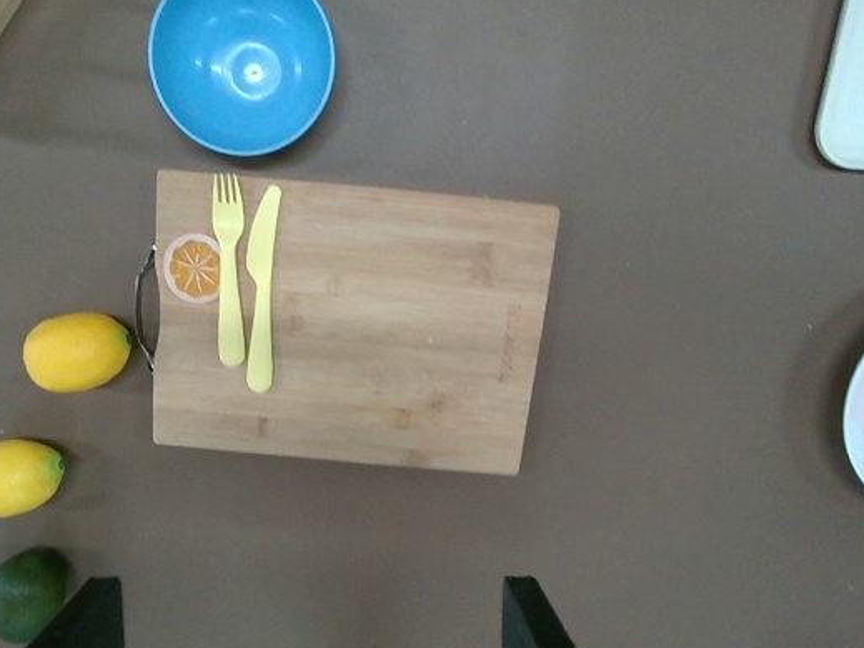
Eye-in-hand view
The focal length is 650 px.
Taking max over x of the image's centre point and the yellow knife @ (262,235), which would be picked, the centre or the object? the centre
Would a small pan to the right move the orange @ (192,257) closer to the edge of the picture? yes
